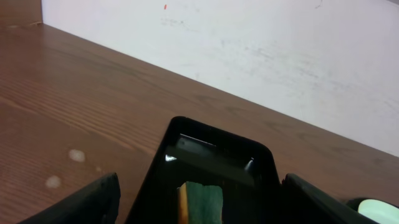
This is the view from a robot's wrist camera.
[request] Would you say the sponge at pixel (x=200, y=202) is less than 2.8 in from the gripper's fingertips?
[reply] No
